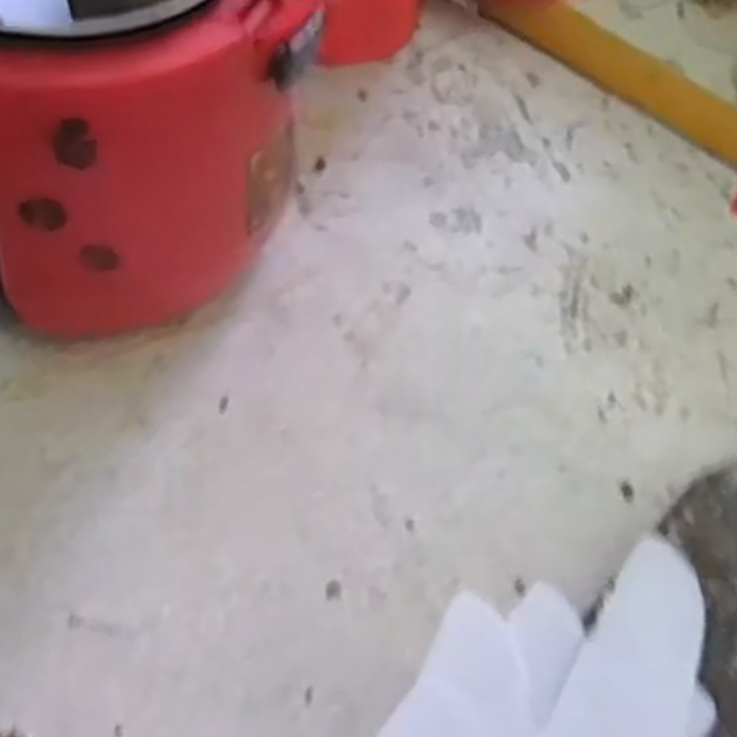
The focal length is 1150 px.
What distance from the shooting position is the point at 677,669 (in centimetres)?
43.1

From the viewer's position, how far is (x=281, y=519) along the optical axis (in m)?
0.478

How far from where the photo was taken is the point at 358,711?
0.437 m

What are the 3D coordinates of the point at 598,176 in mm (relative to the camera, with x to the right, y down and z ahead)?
(124, -104, 608)

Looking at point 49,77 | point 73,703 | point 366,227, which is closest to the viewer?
point 49,77

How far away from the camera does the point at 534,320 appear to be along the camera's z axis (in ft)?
1.792

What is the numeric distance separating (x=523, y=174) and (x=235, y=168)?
0.664ft

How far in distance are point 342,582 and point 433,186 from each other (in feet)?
0.725

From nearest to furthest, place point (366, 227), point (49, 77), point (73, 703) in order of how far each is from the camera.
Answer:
point (49, 77)
point (73, 703)
point (366, 227)

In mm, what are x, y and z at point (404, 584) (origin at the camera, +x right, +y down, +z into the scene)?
(15, 82, 465)

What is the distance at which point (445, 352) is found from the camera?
1.741 feet

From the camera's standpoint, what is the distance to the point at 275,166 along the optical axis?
0.480m

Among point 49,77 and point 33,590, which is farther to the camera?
point 33,590

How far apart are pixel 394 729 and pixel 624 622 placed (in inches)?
3.74

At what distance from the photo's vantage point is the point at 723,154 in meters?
0.636

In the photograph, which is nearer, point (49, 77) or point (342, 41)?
point (49, 77)

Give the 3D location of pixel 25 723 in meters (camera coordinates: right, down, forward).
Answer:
(-0.118, 0.120, 0.428)

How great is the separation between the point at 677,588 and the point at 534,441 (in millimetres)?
92

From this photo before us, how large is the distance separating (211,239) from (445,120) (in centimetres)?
19.7

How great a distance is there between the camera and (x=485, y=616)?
429mm

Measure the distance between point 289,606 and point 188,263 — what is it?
0.141 meters

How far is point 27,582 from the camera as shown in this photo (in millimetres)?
456
